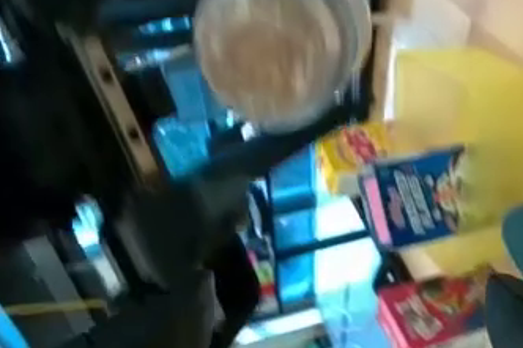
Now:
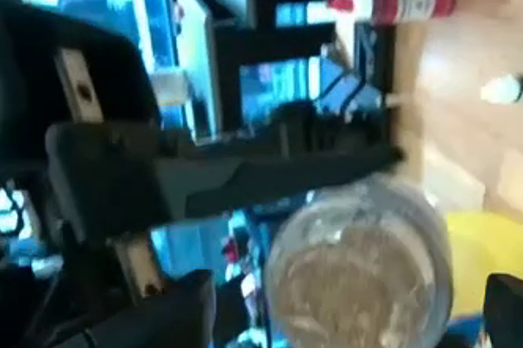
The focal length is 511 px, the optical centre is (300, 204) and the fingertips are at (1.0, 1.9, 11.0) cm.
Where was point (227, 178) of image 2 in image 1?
out of view
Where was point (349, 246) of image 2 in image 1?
[256, 5]
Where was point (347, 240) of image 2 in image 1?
[254, 1]
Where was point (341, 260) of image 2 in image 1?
[251, 19]
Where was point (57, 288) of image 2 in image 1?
[23, 75]
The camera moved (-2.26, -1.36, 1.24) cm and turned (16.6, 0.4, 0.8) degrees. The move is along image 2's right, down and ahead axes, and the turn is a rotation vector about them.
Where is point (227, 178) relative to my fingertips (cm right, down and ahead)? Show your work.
Same point in image 1: out of view, so can't triangulate
Estimated depth ≈ 12.4 cm
Right of the camera = (x - centre x) · depth / focal length = (227 - 300) · 12.4 / 511 = -1.8 cm
Down from the camera = (y - centre y) · depth / focal length = (178 - 204) · 12.4 / 511 = -0.6 cm
From the fingertips = (right, down, depth) - fingertips = (-1.8, -0.6, 12.4) - (1.0, 1.9, 11.0) = (-2.8, -2.5, 1.4) cm
Between the fingers? no
